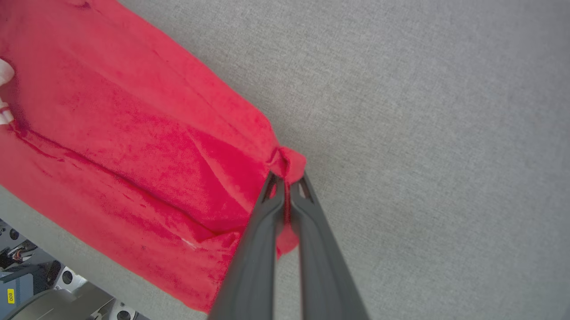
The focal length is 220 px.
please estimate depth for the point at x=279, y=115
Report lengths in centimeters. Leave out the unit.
19.2
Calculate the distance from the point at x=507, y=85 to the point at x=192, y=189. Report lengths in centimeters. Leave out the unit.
30.8
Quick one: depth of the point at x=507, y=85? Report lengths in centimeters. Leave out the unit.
19.4
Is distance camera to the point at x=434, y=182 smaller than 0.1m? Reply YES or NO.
NO
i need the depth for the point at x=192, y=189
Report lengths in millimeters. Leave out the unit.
193
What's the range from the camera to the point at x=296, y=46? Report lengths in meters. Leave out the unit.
0.195
